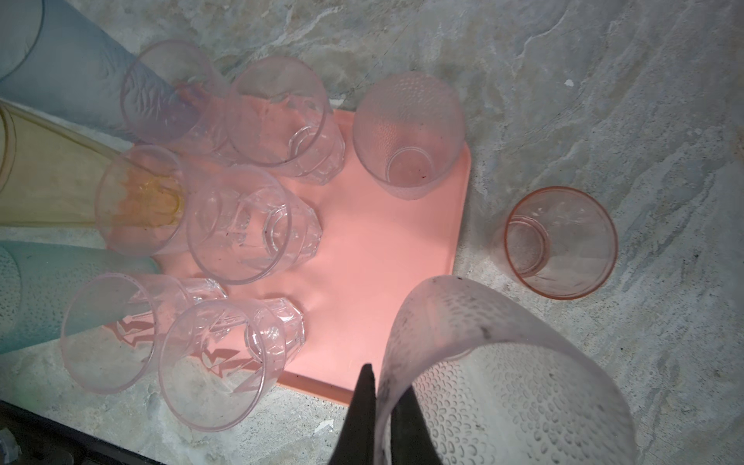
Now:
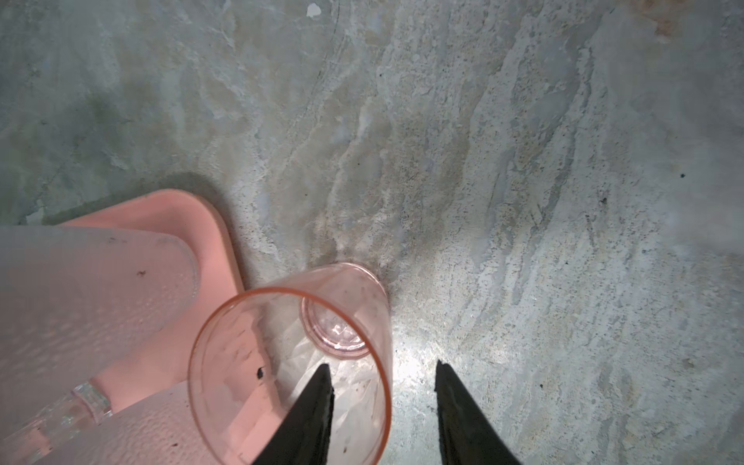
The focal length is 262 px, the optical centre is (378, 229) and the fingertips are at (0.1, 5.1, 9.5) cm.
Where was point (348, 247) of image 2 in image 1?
[533, 212]
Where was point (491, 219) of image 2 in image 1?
[627, 236]
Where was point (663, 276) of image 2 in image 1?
[717, 313]
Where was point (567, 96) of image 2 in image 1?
[694, 192]
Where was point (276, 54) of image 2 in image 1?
[538, 92]
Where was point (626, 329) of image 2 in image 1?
[685, 335]
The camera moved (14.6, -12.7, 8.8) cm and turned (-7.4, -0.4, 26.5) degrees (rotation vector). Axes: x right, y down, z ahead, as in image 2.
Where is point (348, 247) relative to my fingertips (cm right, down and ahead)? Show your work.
Match in image 1: (533, 212)
Lens distortion: small
Corrected for the turn = (533, 212) rotated by (7.4, 0.4, -26.5) degrees = (508, 108)
Disparity in x = 508 - 348 = 160 px
Pixels from centre = 508 - 378 = 130 px
Depth = (focal length * move right - pixels from centre * move ahead) / disparity = (262 * 14.6 - 130 * 8.8) / 160 = (3825.2 - 1144) / 160 = 2681.2 / 160 = 16.8 cm
Right of the camera ~ -1.9 cm
Down from the camera ~ 1.0 cm
From the fingertips = (right, down, depth) - fingertips = (-1.9, 1.0, 16.8) - (0.1, 5.1, 9.5) = (-2.0, -4.1, 7.3) cm
Would the fingertips close on that exact spot? no
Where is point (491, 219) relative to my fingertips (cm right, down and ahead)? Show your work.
Match in image 1: (627, 236)
Lens distortion: small
Corrected for the turn = (627, 236) rotated by (7.4, 0.4, -26.5) degrees = (607, 86)
Disparity in y = 86 - 219 = -133 px
Pixels from centre = 86 - 229 = -143 px
Depth = (focal length * move down - pixels from centre * move ahead) / disparity = (262 * (-12.7) - (-143) * 8.8) / (-133) = (-3327.4 - (-1258.4)) / (-133) = -2069 / (-133) = 15.6 cm
Right of the camera = (x - centre x) * depth / focal length = (491 - 378) * 15.6 / 262 = 6.7 cm
Down from the camera = (y - centre y) * depth / focal length = (219 - 229) * 15.6 / 262 = -0.6 cm
From the fingertips = (right, down, depth) - fingertips = (6.7, -0.6, 15.6) - (0.1, 5.1, 9.5) = (6.6, -5.7, 6.1) cm
Would the fingertips close on that exact spot? no
